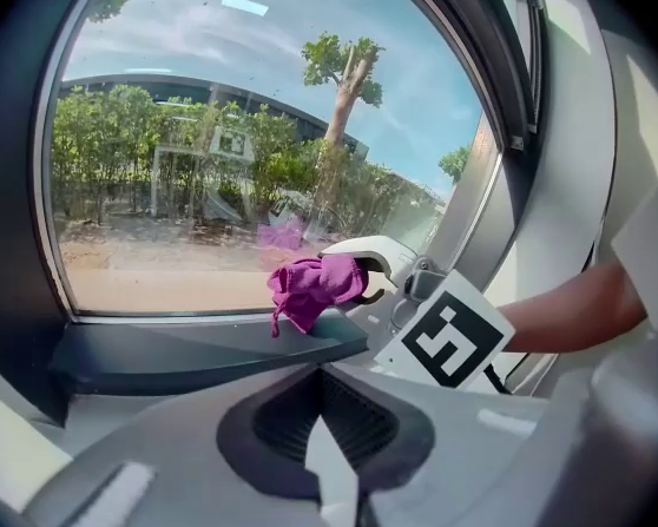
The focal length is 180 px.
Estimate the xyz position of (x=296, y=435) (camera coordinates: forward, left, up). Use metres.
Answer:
(0.071, 0.016, -0.094)

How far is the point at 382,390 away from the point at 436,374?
6.2cm

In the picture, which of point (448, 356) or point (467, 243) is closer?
point (448, 356)

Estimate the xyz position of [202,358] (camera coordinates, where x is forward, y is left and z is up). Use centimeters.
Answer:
(13.9, 12.7, -9.6)

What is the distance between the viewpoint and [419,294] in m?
0.144

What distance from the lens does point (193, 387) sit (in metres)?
0.126

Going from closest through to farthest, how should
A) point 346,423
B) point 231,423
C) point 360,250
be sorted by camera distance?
point 231,423 < point 346,423 < point 360,250

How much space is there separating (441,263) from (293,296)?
0.620m

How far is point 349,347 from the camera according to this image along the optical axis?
0.253 m

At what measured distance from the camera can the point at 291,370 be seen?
3.54 inches

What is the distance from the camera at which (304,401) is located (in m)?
0.082

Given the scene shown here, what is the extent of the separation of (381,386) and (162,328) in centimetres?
23.0

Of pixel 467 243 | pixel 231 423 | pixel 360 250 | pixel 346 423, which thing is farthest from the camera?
pixel 467 243

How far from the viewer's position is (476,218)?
482mm

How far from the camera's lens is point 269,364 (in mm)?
173

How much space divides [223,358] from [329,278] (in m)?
0.139

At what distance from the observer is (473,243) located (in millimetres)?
496

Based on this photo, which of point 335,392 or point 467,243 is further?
point 467,243

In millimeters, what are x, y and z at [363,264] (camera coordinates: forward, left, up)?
(200, -39, -1)

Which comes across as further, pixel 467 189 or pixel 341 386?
pixel 467 189

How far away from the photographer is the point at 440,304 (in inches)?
4.71

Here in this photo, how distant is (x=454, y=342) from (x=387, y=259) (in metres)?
0.101

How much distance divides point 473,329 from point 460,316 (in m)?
0.013
